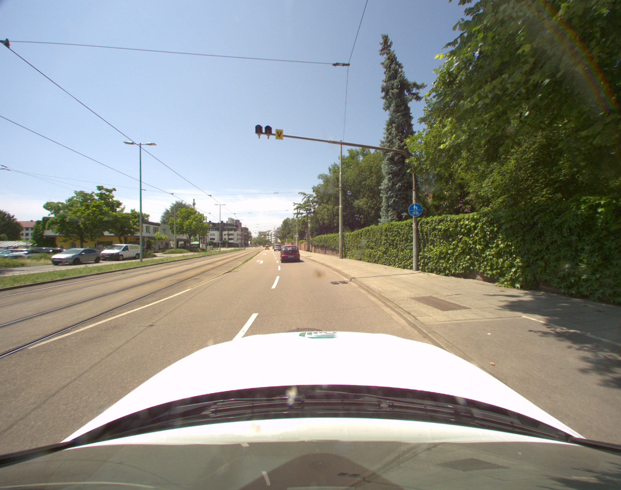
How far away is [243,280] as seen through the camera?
10.3 metres

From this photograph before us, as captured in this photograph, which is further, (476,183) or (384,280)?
(476,183)

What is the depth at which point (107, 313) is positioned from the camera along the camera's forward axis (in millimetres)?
5432

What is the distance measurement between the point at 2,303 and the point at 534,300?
45.0ft

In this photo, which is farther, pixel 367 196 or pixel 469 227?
pixel 367 196

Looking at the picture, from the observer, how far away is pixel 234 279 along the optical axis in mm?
10787

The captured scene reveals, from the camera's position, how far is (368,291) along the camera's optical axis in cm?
697

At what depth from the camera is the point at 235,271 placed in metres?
14.9

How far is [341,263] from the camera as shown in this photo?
54.8ft

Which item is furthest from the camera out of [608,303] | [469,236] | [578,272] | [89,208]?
[89,208]

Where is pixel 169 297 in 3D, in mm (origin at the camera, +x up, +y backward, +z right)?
(-1646, -7255, -4542)

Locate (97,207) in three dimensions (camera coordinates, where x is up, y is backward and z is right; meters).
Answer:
(4.46, -28.93, -27.05)

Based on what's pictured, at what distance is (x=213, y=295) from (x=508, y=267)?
28.9 ft

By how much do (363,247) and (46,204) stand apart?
42.4 metres

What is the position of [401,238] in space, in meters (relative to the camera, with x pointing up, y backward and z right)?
(0.24, -11.98, 4.46)

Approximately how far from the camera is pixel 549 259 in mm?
5688

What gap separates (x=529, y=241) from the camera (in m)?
6.08

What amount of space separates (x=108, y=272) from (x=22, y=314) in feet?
30.4

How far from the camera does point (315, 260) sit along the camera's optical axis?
19.8 meters

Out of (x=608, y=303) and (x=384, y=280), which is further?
(x=384, y=280)

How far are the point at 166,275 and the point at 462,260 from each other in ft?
46.8

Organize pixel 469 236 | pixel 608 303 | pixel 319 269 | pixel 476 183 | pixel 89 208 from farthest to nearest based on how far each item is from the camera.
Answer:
pixel 89 208
pixel 476 183
pixel 319 269
pixel 469 236
pixel 608 303

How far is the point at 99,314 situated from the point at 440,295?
8365 mm
